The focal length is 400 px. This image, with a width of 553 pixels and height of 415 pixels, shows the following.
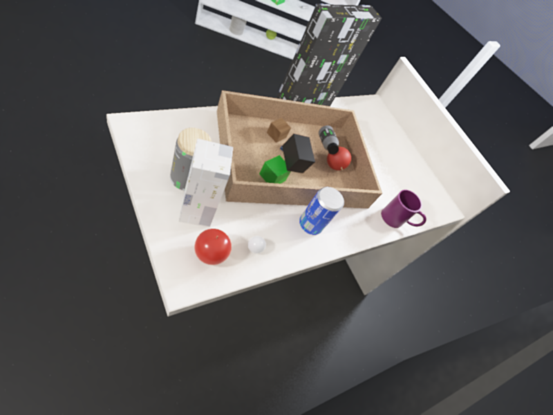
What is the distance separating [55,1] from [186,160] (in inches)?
71.52

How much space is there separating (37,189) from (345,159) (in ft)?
3.77

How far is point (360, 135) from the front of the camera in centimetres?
113.0

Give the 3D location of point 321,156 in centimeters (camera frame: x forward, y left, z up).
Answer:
(113.6, -12.8, 14.5)

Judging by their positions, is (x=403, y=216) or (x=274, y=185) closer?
(x=274, y=185)

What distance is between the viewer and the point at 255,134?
3.605 ft

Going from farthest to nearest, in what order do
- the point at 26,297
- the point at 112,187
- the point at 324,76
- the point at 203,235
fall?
the point at 112,187 > the point at 26,297 > the point at 324,76 > the point at 203,235

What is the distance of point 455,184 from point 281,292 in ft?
2.48

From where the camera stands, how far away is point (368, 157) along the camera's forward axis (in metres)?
1.09

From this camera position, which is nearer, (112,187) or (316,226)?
(316,226)

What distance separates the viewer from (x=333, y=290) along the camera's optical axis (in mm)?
1653

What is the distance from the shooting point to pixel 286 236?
95.3 cm

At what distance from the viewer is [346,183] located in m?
1.11

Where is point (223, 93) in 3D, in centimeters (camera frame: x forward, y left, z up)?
(103.9, 13.9, 29.8)

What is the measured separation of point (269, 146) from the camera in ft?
3.58

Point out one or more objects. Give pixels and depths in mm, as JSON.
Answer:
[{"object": "block", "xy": [278, 130], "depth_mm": 1077}, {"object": "box", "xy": [327, 52], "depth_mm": 1026}]

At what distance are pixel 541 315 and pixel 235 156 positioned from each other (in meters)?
0.78

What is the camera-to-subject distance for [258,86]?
2207mm
